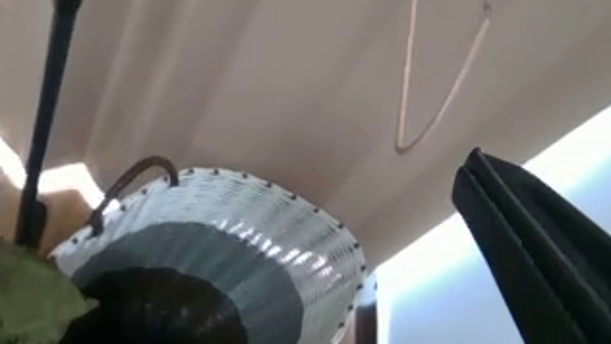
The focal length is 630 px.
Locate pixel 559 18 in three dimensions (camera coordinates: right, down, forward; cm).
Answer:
(33.3, -20.4, 92.7)

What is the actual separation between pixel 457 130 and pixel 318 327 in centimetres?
39.4

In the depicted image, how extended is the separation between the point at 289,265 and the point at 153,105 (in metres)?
0.372

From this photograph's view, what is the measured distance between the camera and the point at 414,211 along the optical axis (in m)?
1.181

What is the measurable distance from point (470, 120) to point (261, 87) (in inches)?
13.02

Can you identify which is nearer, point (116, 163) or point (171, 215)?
point (171, 215)

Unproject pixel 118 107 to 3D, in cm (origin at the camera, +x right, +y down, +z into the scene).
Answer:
(-33.3, -11.6, 109.4)

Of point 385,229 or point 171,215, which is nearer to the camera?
point 171,215

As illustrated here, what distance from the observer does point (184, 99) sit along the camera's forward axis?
1.082m

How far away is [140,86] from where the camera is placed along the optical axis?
1.049 m

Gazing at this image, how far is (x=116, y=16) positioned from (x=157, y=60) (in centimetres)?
11.0

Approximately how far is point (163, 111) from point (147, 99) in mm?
38

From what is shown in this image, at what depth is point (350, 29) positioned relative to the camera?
3.138ft

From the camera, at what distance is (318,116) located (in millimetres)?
1119

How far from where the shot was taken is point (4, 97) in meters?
1.066

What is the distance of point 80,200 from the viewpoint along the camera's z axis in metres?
1.192

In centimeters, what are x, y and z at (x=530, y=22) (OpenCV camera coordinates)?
(30.4, -20.5, 94.8)

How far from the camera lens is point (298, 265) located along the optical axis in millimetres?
970

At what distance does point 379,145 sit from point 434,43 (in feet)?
0.798

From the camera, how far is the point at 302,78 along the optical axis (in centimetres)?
103.9
